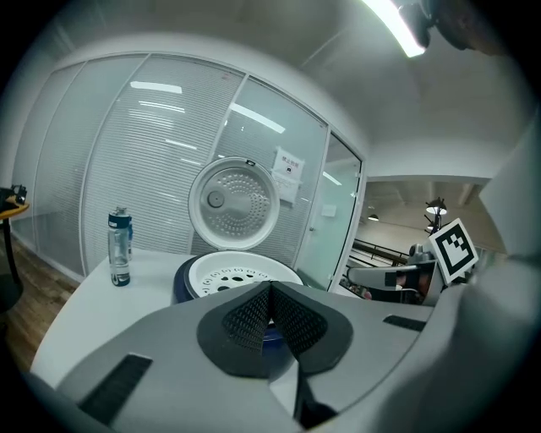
1. How far off is point (155, 174) from whoever took this picture? I need it in centimeters. Roughly is fine.
73 cm
2. how about the rice cooker at (182, 283), is it farther than 40 cm from the camera
Return a boolean.
false
3. Tell me the distance from the camera to point (345, 226). I need it in centimeters. Roughly is fine.
186 cm
4. When you look at this picture and think about how far things are from the camera, which would you say is nearer, point (240, 207) or point (173, 194)?
point (240, 207)
